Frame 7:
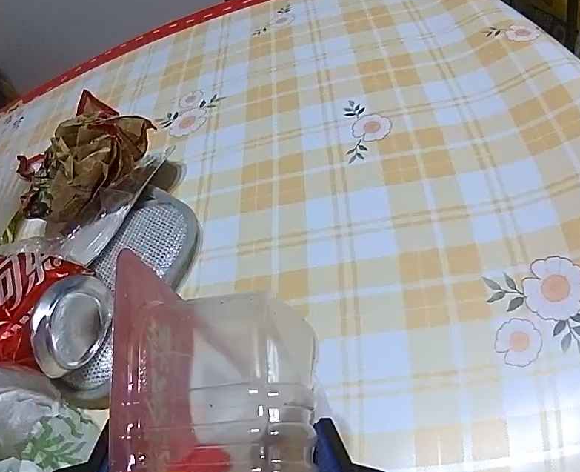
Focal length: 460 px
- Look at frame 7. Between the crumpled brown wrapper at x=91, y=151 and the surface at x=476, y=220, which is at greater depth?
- I think the crumpled brown wrapper at x=91, y=151.
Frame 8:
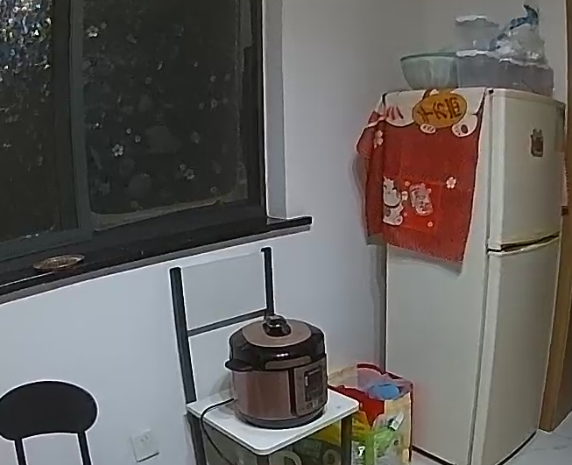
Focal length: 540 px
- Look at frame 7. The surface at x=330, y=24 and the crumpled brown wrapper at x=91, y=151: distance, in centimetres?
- Approximately 28.2 cm.
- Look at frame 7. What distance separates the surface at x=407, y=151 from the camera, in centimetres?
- The depth is 31.5 cm.
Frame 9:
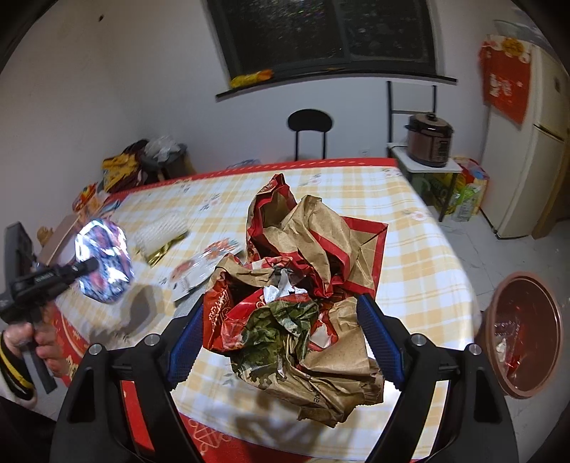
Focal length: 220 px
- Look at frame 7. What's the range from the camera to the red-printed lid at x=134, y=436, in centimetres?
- The red-printed lid at x=134, y=436 sits about 9.6 cm away.
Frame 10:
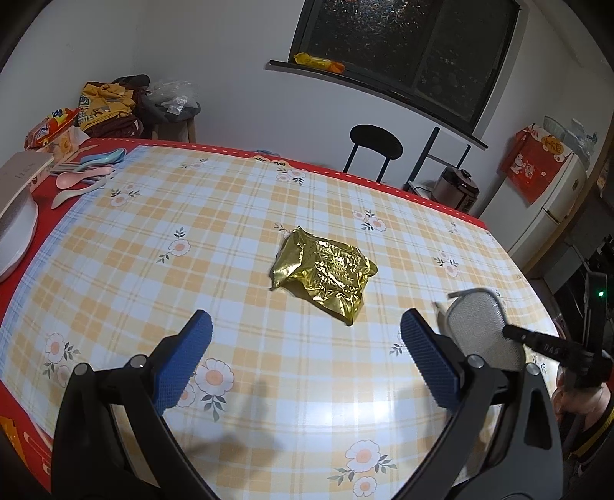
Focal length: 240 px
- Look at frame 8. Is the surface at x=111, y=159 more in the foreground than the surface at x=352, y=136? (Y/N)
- Y
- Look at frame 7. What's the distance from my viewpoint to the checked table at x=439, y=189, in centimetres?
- It's about 28.8 cm away.
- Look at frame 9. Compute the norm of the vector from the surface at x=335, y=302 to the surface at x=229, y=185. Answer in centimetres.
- About 55.3 cm.
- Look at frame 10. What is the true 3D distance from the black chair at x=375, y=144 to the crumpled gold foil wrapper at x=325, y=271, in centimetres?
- It's about 86.5 cm.
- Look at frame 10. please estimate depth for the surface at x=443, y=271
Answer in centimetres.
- Close to 39.6 cm.
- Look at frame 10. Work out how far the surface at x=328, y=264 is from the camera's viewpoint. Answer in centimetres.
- That's 30.4 cm.
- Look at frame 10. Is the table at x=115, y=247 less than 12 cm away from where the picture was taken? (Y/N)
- N
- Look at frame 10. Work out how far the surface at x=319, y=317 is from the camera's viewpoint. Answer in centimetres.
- Roughly 27.4 cm.
